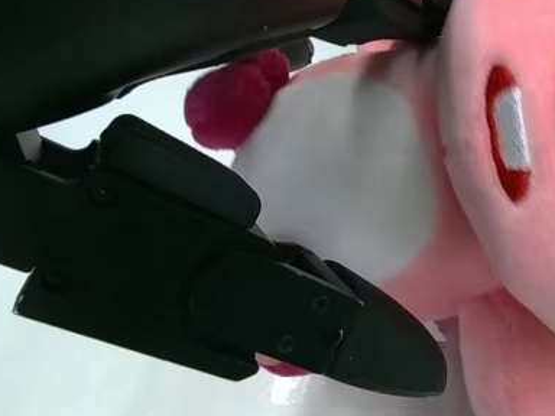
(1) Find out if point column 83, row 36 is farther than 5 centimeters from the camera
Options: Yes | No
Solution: Yes
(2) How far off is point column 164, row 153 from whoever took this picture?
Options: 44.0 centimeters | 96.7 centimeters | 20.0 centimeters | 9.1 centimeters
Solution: 9.1 centimeters
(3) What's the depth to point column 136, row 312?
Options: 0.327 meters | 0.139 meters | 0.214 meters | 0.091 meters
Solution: 0.091 meters
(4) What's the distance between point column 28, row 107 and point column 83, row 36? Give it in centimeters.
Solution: 1.0 centimeters.
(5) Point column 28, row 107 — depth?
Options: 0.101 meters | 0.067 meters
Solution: 0.067 meters
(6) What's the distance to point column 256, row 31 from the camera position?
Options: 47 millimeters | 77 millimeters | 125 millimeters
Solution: 77 millimeters
